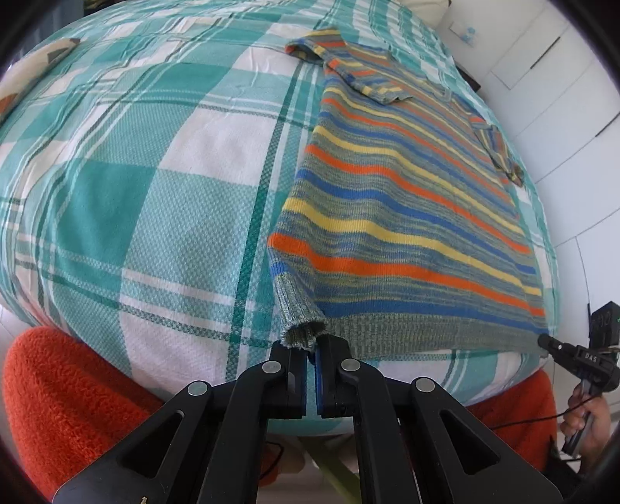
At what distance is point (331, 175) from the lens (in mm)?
170

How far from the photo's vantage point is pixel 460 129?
312mm

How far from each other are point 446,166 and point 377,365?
234 millimetres

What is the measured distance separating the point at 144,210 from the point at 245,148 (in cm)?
8.4

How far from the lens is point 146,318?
118 mm

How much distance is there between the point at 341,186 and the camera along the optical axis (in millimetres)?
170

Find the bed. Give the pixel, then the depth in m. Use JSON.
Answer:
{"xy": [154, 193], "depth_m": 0.130}

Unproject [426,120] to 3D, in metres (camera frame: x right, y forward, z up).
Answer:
(0.170, 0.270, 0.194)

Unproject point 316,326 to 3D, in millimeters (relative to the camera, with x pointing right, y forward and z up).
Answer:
(4, 99, -29)

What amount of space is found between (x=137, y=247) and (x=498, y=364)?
0.350m

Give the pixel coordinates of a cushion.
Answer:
[35, 73]

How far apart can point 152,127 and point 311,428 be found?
28.0 cm

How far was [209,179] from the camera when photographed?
0.472 ft

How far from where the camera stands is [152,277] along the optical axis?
120 mm

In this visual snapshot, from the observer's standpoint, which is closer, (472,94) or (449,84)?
(449,84)

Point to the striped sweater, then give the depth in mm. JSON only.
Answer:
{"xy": [407, 216], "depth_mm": 180}

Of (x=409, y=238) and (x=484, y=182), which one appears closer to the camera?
(x=409, y=238)

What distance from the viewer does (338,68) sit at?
23.4cm

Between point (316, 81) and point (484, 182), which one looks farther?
point (484, 182)

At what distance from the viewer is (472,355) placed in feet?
0.560
